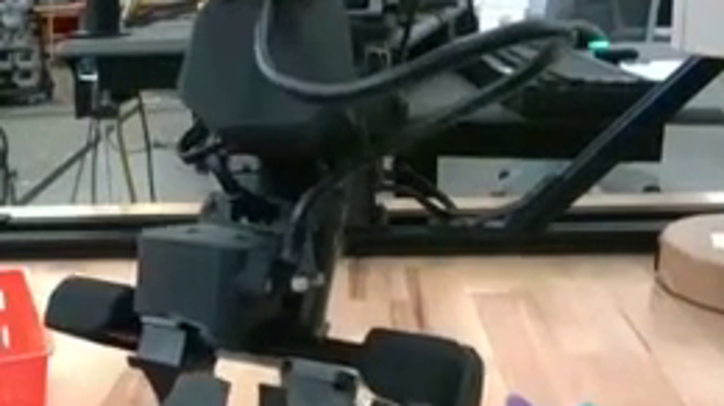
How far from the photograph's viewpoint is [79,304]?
41.5 centimetres

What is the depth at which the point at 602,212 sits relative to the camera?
3.027 ft

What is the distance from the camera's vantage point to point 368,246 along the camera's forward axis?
86.9cm

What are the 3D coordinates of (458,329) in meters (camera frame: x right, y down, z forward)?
(0.068, 0.096, 0.698)

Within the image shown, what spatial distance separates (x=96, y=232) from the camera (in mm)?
867

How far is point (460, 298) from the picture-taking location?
0.756 m

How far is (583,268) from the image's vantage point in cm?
83.5

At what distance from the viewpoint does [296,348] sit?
0.362 m

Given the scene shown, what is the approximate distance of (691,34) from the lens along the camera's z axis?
711 millimetres

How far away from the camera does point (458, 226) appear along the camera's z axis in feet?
2.845

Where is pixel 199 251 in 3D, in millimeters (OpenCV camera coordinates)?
(-62, 18, 336)

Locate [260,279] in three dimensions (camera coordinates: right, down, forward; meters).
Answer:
(-0.039, 0.028, 0.334)
